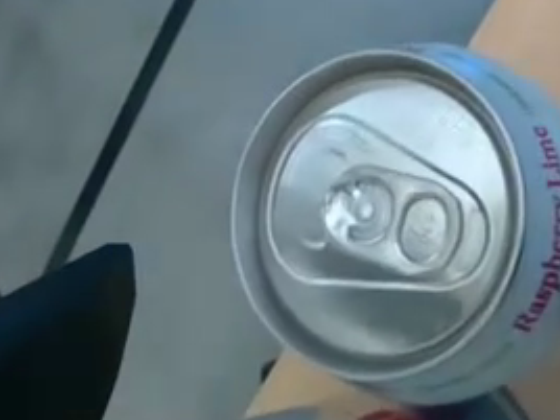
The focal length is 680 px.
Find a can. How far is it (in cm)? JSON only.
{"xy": [429, 199], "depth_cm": 11.0}
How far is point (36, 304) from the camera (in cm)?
8.1
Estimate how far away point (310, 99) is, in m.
0.123
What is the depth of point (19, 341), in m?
0.076
